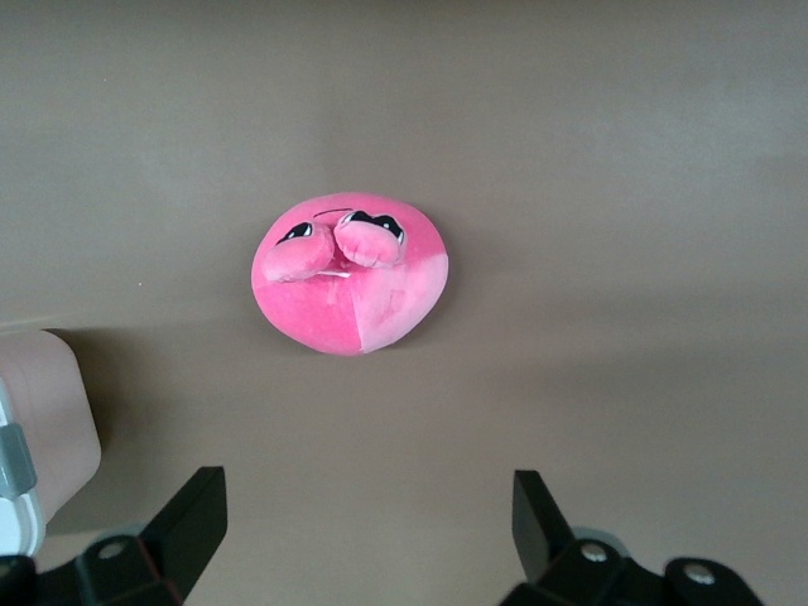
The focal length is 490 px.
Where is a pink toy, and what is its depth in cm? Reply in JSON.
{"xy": [351, 265], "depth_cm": 40.1}
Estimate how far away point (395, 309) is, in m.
0.437
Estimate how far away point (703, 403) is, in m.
0.563
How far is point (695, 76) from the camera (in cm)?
49.9
